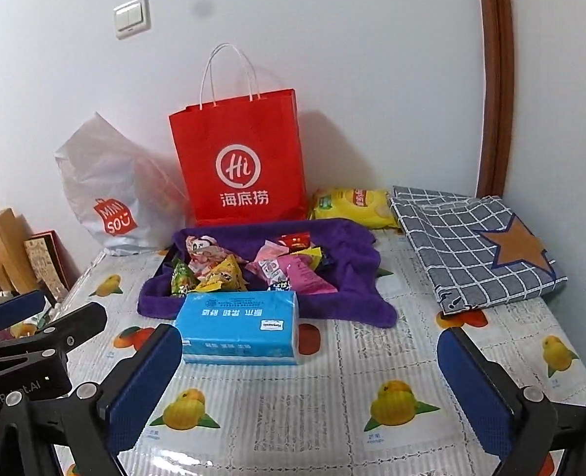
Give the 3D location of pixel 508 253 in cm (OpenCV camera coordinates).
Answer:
(38.1, 2.7, 43.6)

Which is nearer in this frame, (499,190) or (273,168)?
(273,168)

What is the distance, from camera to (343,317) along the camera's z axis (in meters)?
0.402

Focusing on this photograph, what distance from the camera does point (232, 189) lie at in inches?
21.93

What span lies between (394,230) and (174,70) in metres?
0.575

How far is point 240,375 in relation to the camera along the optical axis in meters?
0.346

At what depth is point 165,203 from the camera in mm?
576

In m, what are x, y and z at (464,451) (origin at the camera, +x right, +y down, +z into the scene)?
(0.172, 0.220, 0.214)

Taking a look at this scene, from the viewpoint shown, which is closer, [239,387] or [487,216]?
[239,387]

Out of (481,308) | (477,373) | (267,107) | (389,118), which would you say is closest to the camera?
(477,373)

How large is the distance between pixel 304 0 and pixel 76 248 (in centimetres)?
93.2

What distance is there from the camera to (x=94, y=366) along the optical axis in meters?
0.358

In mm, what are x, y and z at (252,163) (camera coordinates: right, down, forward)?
(-73, -132, 525)

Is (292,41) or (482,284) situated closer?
(482,284)

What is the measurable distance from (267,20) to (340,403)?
66.1 centimetres

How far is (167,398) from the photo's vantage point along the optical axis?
0.319 meters

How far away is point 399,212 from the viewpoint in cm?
53.0

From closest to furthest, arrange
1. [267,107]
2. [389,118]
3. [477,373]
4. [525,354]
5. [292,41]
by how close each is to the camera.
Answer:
1. [477,373]
2. [525,354]
3. [267,107]
4. [292,41]
5. [389,118]

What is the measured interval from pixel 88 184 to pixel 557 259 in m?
0.906

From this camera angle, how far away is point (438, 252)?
1.484 ft

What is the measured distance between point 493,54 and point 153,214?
0.802m

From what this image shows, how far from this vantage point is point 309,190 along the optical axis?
683mm

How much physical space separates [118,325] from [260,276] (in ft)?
0.860
